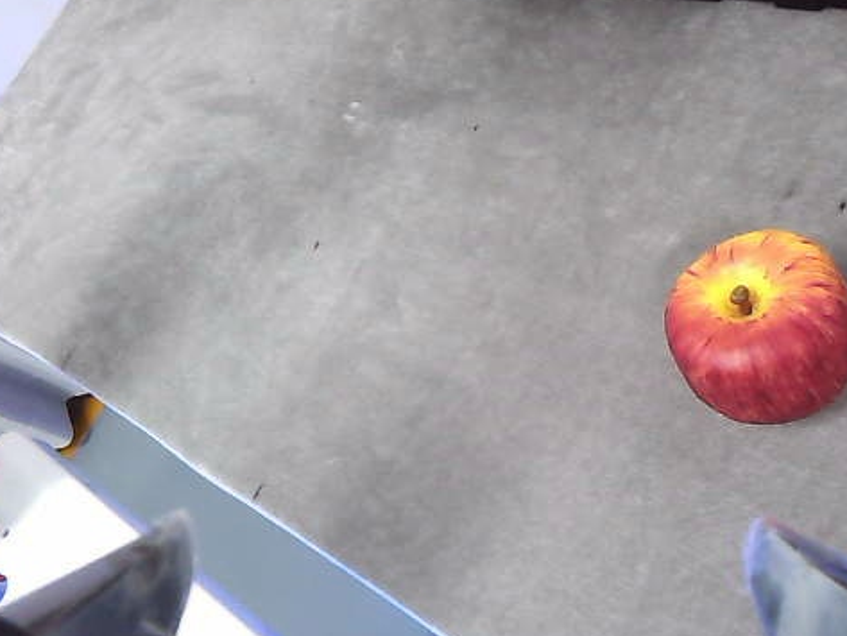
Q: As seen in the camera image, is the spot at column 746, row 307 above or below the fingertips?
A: above
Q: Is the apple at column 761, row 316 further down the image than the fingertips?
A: no
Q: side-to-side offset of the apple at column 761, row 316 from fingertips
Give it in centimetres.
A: right: 10.4 cm
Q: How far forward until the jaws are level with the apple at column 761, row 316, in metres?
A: 0.168 m
